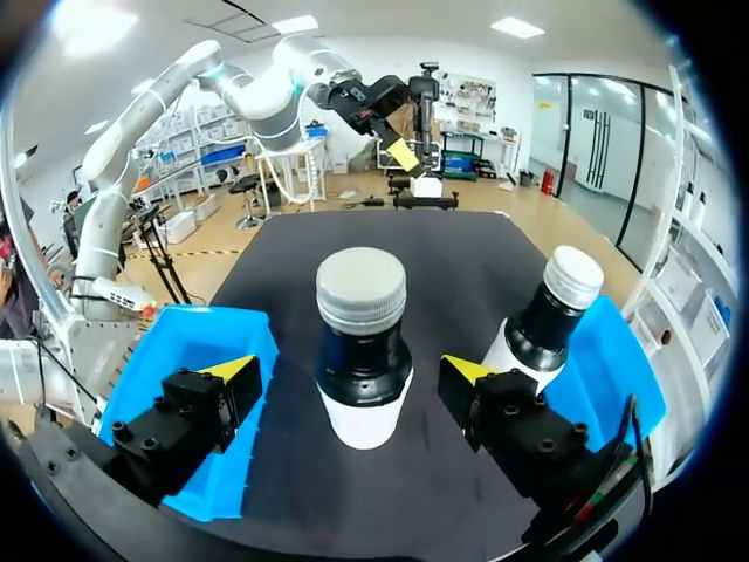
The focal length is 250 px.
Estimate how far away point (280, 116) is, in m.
0.359
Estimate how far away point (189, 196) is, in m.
3.580
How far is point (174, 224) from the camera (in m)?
2.143
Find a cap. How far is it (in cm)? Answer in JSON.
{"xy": [359, 280], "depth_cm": 10.0}
